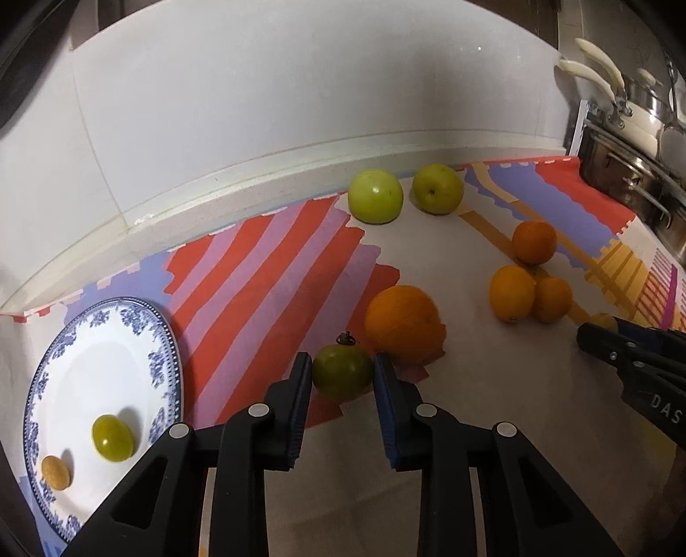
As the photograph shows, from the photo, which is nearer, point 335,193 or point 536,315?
point 536,315

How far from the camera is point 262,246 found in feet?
0.730

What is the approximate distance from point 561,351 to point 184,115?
1.099ft

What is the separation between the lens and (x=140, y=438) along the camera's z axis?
0.102m

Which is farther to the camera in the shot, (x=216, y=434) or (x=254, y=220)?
(x=254, y=220)

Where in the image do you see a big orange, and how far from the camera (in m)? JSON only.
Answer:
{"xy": [402, 325], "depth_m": 0.119}

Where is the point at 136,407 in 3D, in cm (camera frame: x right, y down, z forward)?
(-12.9, 7.8, 11.7)

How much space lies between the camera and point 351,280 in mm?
188

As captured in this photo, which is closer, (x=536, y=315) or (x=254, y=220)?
(x=536, y=315)

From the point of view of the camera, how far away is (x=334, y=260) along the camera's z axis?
8.04 inches

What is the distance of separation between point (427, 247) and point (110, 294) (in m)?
0.293

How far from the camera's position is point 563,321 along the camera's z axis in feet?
0.482

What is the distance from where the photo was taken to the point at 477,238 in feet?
0.710

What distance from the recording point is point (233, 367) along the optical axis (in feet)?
0.473

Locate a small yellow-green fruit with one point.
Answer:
(112,437)

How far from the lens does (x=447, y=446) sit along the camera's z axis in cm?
5.6

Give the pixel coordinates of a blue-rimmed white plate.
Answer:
(103,345)

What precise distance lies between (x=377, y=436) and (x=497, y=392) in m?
0.071

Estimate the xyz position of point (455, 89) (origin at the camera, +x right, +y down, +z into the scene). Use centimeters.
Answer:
(13.1, -22.3, 23.7)

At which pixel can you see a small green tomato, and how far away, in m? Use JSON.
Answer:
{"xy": [342, 372], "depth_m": 0.107}

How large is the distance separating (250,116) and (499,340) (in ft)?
0.841
